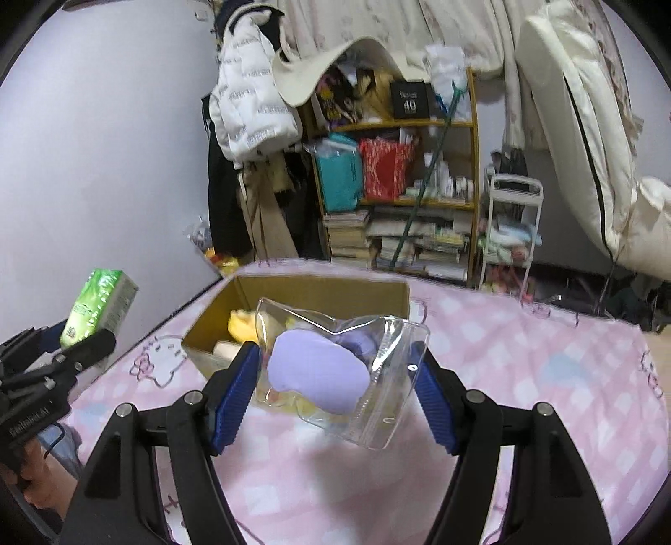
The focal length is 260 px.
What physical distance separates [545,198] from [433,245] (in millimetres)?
641

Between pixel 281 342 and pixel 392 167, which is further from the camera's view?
pixel 392 167

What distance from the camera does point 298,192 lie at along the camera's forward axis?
1.213 m

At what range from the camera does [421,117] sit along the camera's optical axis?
2.593 feet

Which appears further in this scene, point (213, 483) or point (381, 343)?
point (381, 343)

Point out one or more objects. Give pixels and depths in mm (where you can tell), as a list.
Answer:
- cluttered bookshelf (420, 201): 870 mm
- clear plastic pouch (378, 377)
- white puffer jacket (252, 105): 701 mm
- box (319, 294): 339 mm

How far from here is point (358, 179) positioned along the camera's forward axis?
1.003 m

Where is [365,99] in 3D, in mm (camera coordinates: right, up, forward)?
(122, 707, 838)

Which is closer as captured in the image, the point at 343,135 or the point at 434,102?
the point at 434,102

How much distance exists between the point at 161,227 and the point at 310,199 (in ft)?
2.491

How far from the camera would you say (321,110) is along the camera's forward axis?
892 mm

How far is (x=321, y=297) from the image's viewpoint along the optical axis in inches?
13.40

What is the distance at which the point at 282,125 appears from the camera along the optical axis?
0.731 m

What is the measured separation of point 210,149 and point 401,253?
0.995 metres

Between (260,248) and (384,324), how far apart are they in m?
1.200

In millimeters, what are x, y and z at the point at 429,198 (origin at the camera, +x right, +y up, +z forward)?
(379, 318, 946)

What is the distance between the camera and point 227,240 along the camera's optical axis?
1.119 meters

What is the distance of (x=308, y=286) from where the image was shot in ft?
1.103
